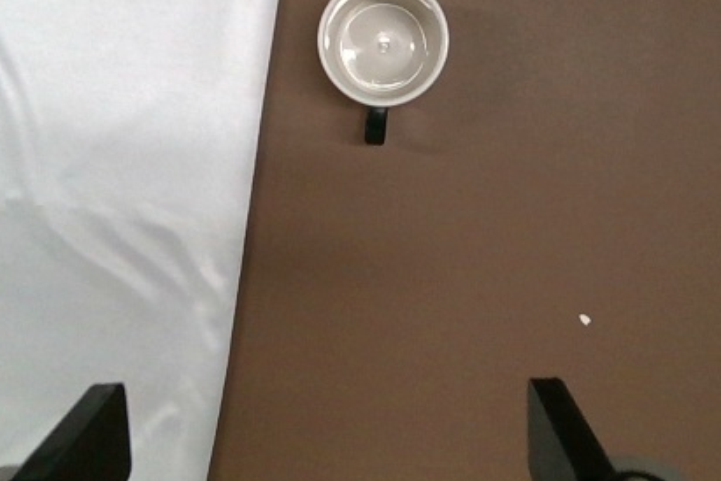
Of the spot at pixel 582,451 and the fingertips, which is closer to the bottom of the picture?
The spot at pixel 582,451.
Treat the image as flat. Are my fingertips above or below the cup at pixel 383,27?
Below.
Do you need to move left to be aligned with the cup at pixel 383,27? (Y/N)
N.
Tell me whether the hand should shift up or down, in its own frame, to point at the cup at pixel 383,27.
Up.
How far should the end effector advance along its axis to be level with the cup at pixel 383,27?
42 centimeters.
